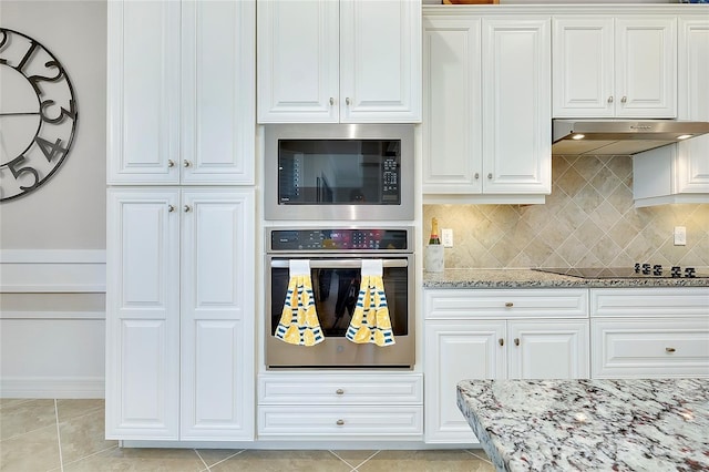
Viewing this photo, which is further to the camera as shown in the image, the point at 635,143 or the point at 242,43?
the point at 635,143

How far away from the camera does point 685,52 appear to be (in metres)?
2.15

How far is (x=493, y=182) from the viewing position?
7.09ft

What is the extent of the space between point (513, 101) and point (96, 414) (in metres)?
3.19

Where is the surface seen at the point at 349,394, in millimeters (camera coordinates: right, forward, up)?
(-25, 1878, -803)

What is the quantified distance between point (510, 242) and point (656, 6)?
156cm

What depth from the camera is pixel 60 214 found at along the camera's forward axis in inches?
102

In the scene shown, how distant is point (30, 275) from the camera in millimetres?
2586

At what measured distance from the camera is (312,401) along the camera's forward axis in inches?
74.0

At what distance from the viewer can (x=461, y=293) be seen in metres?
1.89

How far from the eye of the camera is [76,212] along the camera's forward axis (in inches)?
102

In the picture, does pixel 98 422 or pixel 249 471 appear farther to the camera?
pixel 98 422

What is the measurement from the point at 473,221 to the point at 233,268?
157 cm

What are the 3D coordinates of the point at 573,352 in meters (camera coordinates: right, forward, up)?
(1.11, 1.88, -0.59)

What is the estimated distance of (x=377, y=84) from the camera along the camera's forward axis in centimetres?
188

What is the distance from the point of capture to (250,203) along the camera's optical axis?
6.15ft

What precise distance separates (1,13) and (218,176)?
7.51 ft

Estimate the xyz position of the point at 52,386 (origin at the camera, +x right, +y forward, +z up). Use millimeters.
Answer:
(-2114, 2605, -1051)

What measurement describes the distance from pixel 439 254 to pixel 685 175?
1508mm

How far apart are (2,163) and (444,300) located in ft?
10.1
